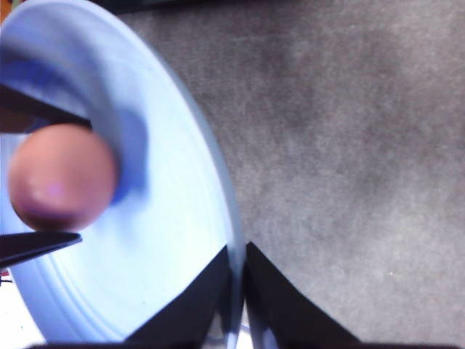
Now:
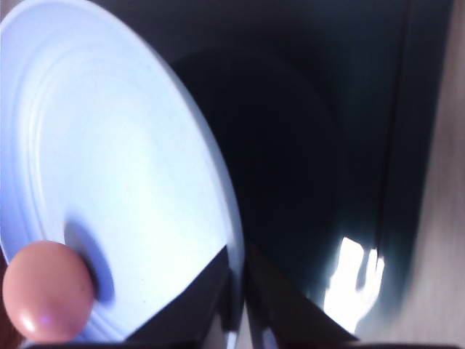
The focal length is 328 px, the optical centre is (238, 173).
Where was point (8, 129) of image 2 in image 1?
out of view
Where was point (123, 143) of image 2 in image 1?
out of view
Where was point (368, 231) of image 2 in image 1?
out of view
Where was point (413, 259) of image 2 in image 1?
out of view
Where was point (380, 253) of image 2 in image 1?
out of view
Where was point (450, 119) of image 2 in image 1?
out of view
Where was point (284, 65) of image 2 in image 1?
out of view
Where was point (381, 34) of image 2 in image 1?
out of view
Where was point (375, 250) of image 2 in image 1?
out of view
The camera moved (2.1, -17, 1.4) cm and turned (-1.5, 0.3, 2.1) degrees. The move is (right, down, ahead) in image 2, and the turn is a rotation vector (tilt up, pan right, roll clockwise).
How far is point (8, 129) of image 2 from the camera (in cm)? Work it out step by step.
In image 1: out of view, so can't triangulate
Depth ≈ 19.3 cm
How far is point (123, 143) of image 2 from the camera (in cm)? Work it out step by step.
In image 1: out of view, so can't triangulate
Depth ≈ 14.9 cm
